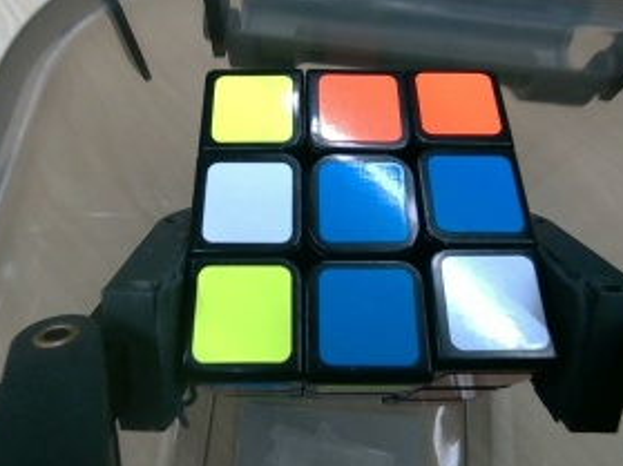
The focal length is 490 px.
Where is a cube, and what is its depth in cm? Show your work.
Location: (365, 217)
Edges: (315, 200), (409, 200)
Size in pixels = 409 - 315 = 94 px
Actual size ≈ 1.6 cm
Depth = focal length × actual size / size in pixels = 490 × 1.6 / 94 = 8.3 cm
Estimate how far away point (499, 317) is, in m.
0.075
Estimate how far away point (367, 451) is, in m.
0.182
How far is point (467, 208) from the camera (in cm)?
8.2
